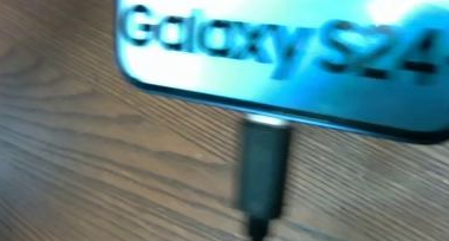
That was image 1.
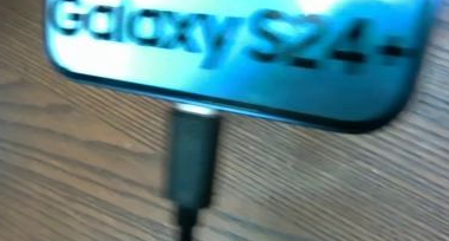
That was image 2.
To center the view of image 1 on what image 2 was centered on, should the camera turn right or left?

Right.

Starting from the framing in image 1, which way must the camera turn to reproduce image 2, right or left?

Right.

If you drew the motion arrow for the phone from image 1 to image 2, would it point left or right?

Left.

